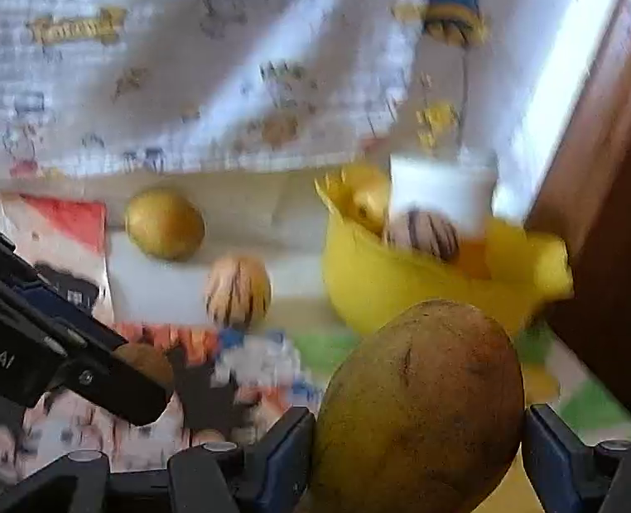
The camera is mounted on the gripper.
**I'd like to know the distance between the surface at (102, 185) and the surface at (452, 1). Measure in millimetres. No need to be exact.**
~343mm

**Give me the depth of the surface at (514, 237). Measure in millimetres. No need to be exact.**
~533mm

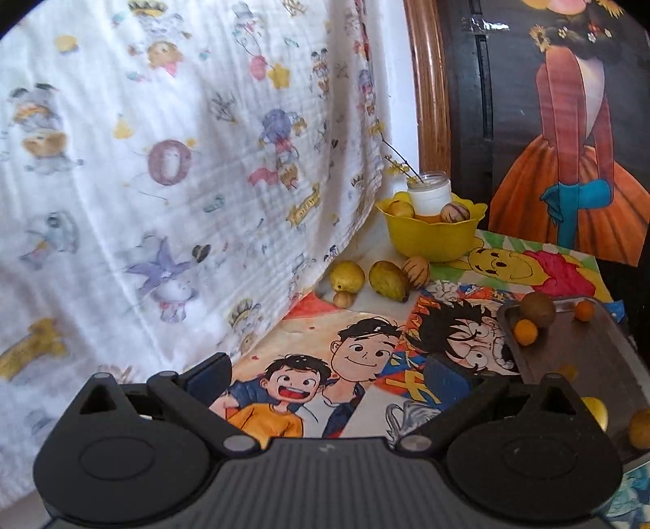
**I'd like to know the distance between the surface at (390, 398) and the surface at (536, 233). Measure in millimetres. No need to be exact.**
~786mm

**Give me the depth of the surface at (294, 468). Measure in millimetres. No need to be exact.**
~51mm

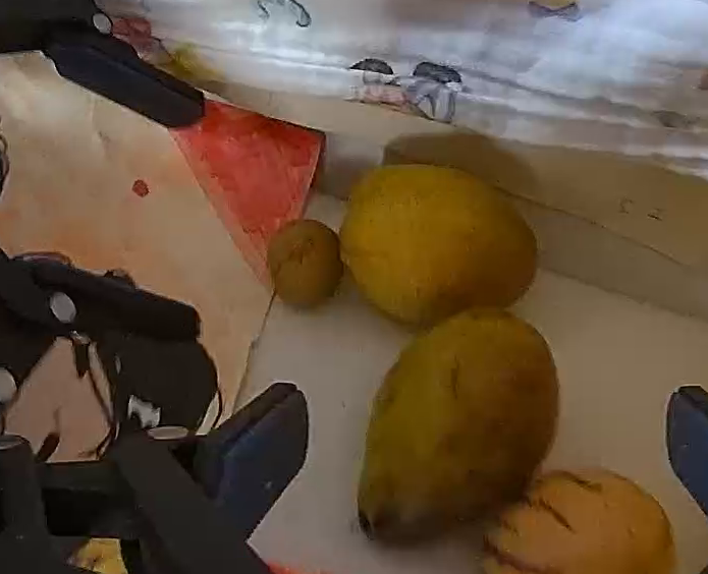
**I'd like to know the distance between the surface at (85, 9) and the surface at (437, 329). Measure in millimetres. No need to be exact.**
~145mm

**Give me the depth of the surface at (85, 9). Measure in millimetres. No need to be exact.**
~216mm

